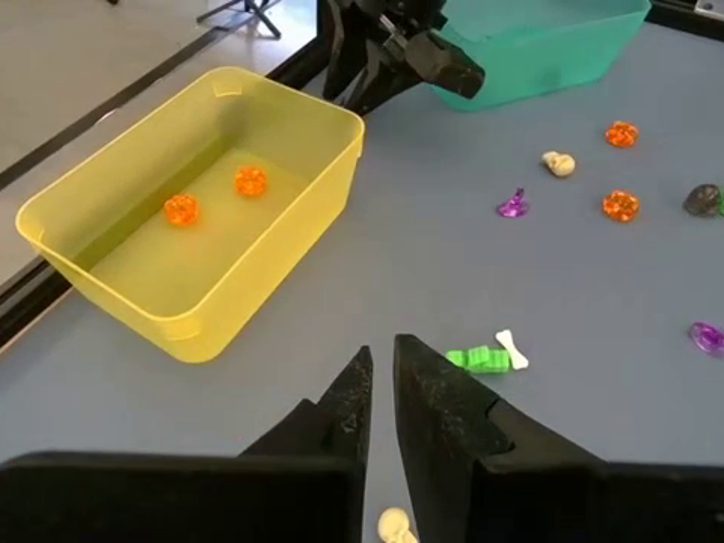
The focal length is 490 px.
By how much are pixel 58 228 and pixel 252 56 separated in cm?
199.4

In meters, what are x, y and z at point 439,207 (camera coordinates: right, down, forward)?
(0.056, -0.047, 0.367)

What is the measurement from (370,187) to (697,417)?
0.25 metres

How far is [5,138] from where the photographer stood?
63.40 inches

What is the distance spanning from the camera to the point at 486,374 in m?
0.29

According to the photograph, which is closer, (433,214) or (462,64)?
(462,64)

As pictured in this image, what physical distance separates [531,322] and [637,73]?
0.32m

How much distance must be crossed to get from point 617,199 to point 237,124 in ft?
0.95

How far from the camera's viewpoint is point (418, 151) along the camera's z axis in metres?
0.40

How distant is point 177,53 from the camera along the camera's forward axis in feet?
6.57

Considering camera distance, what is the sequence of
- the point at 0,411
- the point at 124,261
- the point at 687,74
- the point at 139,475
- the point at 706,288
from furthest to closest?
the point at 687,74
the point at 706,288
the point at 124,261
the point at 0,411
the point at 139,475

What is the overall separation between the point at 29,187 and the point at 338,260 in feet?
5.17

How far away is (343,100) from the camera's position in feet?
1.37

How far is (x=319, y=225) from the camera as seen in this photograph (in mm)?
323

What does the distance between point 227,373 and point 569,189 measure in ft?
0.94

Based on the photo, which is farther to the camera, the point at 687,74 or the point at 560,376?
the point at 687,74

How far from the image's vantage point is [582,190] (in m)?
0.39

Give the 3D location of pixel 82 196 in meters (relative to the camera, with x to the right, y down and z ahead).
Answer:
(-0.169, -0.045, 0.281)

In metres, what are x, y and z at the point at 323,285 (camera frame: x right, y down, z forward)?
(-0.026, 0.009, 0.318)

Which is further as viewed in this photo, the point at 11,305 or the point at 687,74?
the point at 687,74

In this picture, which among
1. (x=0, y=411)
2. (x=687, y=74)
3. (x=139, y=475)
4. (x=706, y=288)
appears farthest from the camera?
(x=687, y=74)

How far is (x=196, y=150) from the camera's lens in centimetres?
35.3

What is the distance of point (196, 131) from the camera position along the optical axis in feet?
1.14
